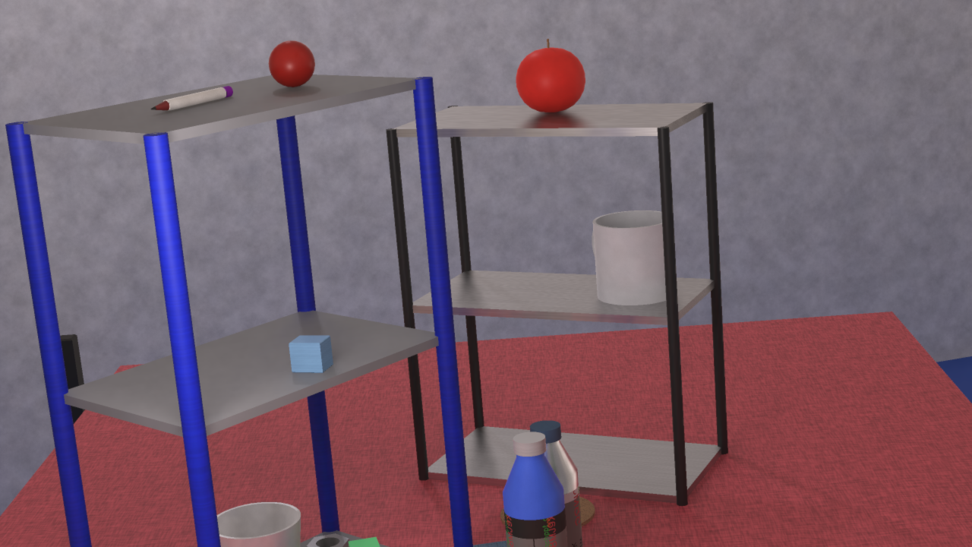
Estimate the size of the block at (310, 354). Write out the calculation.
Actual size ≈ 3.8 cm
Opposite edges: (290, 354), (332, 354)
Size in pixels = 332 − 290 = 42 px
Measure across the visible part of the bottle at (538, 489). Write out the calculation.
Actual size ≈ 5.5 cm
Opposite edges: (503, 492), (563, 488)
Size in pixels = √((563 − 503)² + (492 − 488)²) = 60 px
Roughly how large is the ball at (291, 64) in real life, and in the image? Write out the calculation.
Actual size ≈ 4.2 cm
Opposite edges: (291, 40), (291, 86)
Size in pixels = 86 − 40 = 46 px
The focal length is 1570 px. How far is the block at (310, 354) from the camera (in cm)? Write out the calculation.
Depth = focal length × actual size ÷ size in pixels = 1570 × 3.8 ÷ 42 = 142.0 cm
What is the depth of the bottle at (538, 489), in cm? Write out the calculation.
Depth = focal length × actual size ÷ size in pixels = 1570 × 5.5 ÷ 60 = 143.9 cm
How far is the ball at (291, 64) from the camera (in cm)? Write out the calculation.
Depth = focal length × actual size ÷ size in pixels = 1570 × 4.2 ÷ 46 = 143.3 cm
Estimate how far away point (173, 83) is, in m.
4.080
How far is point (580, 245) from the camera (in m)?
4.477
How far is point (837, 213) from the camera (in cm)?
467.1
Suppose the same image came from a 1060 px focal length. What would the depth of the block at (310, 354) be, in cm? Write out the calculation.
Depth = focal length × actual size ÷ size in pixels = 1060 × 3.8 ÷ 42 = 95.9 cm
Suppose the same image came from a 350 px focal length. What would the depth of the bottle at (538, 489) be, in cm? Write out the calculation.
Depth = focal length × actual size ÷ size in pixels = 350 × 5.5 ÷ 60 = 32.1 cm
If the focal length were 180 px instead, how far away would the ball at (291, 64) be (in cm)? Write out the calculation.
Depth = focal length × actual size ÷ size in pixels = 180 × 4.2 ÷ 46 = 16.4 cm
